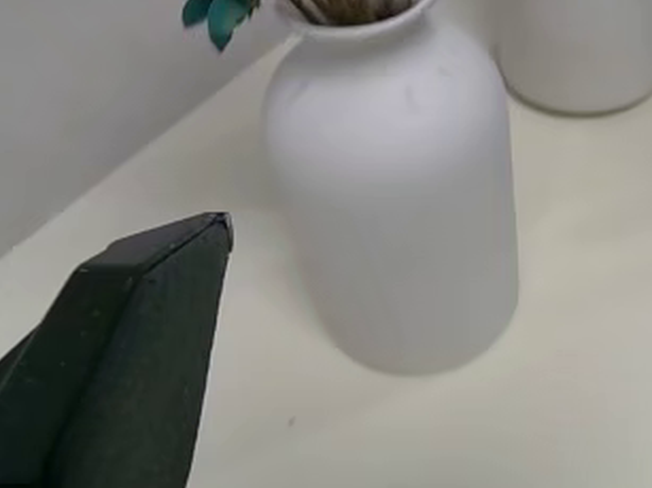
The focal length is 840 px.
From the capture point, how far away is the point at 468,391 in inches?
11.75

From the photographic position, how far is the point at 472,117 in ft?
0.77

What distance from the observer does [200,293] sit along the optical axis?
0.09 m

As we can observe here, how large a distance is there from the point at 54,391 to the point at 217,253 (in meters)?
0.04

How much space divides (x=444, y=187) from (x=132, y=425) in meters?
0.17

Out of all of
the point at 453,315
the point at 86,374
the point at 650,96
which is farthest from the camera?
the point at 650,96

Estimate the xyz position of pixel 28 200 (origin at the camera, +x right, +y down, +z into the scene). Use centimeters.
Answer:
(-14.1, -2.2, 41.7)

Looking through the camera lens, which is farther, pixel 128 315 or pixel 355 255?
pixel 355 255

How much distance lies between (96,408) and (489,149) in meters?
0.19

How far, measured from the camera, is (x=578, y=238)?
1.078 ft

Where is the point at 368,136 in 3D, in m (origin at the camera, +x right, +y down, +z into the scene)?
(0.012, -0.029, 0.224)

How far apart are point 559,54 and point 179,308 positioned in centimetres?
29.3

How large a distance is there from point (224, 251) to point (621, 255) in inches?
9.84

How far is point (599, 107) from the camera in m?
0.36

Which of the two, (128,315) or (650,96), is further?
(650,96)

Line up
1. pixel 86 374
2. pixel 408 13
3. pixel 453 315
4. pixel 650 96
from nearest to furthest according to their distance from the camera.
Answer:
1. pixel 86 374
2. pixel 408 13
3. pixel 453 315
4. pixel 650 96

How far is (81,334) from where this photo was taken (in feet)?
0.24

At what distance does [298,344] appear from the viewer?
1.070ft

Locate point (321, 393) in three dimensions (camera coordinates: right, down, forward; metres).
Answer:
(-0.001, 0.054, 0.311)

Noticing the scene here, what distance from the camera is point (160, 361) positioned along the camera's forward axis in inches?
3.21

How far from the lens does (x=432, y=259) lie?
10.00 inches

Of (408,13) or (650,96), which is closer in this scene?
(408,13)

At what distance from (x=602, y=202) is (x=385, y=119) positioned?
0.15 metres
